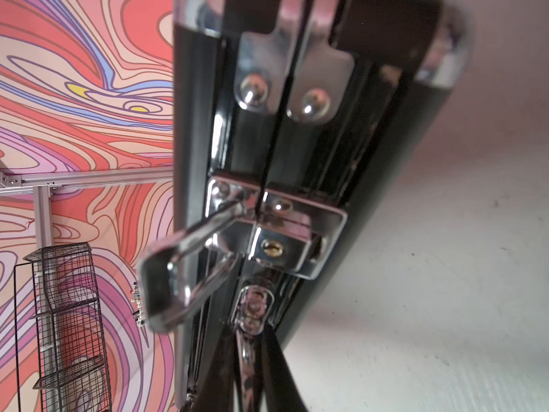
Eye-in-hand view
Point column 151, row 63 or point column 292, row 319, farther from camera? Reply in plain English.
Probably point column 151, row 63.

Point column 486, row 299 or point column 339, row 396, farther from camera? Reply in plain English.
Probably point column 339, row 396.

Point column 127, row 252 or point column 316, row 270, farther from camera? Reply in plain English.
Probably point column 127, row 252.

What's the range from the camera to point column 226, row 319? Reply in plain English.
It's about 10.2 centimeters away.

